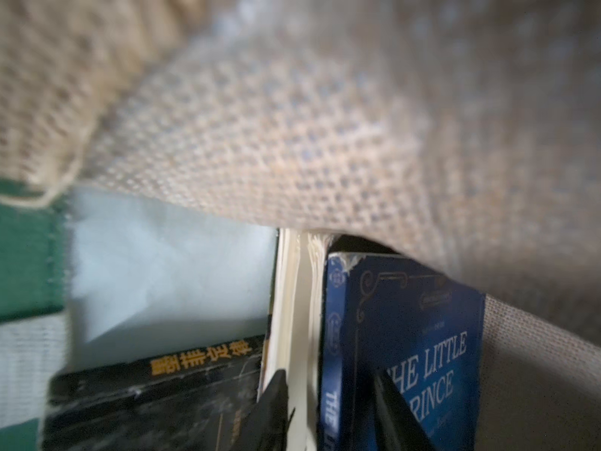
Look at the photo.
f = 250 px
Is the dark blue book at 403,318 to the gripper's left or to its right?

Right

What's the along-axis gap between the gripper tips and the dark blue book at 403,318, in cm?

1.4 centimetres

